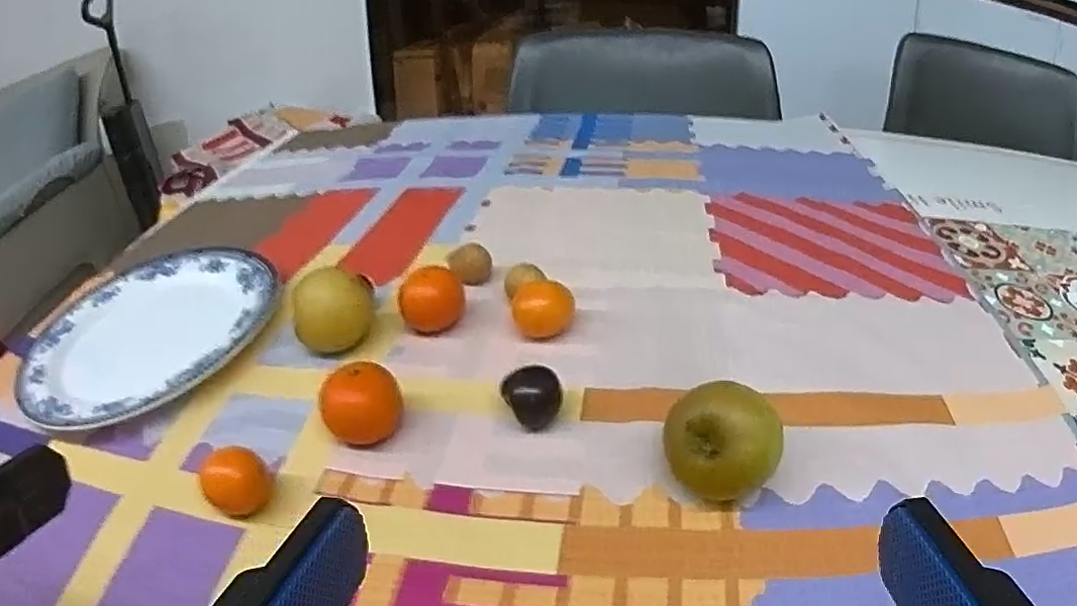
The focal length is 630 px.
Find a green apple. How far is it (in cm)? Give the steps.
Position in the image: (723, 440)
Opposite edges: (674, 478), (770, 402)
Size in the image = sqrt((770 - 674)^2 + (478 - 402)^2) = 122 px
Real size ≈ 4.8 cm
Depth = focal length * real size / size in the image = 630 * 4.8 / 122 = 24.8 cm
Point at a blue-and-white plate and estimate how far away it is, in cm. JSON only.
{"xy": [151, 334], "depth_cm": 33.3}
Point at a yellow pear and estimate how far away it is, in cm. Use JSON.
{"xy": [332, 309], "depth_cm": 30.9}
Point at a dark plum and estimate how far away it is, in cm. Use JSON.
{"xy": [531, 397], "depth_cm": 27.6}
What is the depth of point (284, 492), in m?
0.24
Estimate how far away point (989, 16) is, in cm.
106.6
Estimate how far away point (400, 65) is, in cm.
135.2
